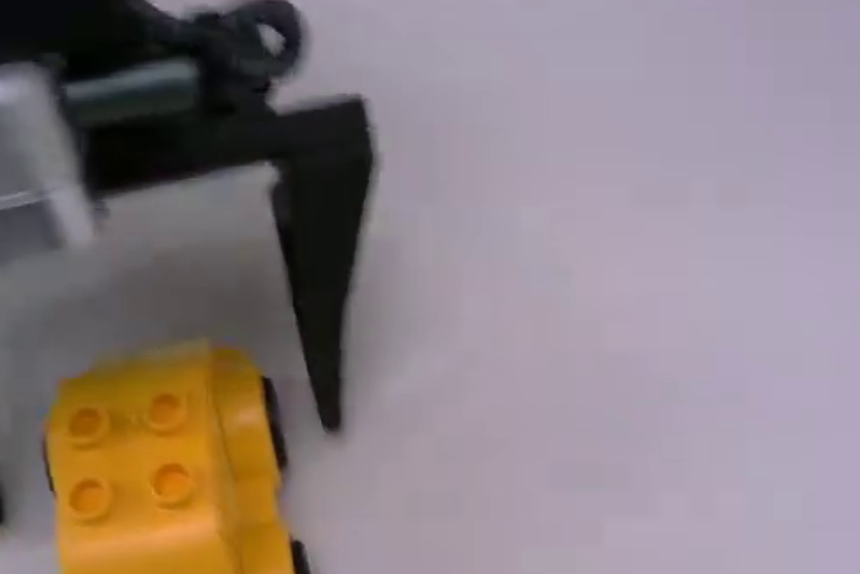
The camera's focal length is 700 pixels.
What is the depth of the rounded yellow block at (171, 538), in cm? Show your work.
Real size ≈ 5.0 cm
Endpoints: (60, 563), (277, 515)
Size in pixels = √((277 − 60)² + (563 − 515)²) = 222 px
Distance = focal length × real size / size in pixels = 700 × 5.0 / 222 = 15.8 cm
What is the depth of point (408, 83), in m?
0.281
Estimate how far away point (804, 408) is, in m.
0.209
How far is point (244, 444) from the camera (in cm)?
16.8
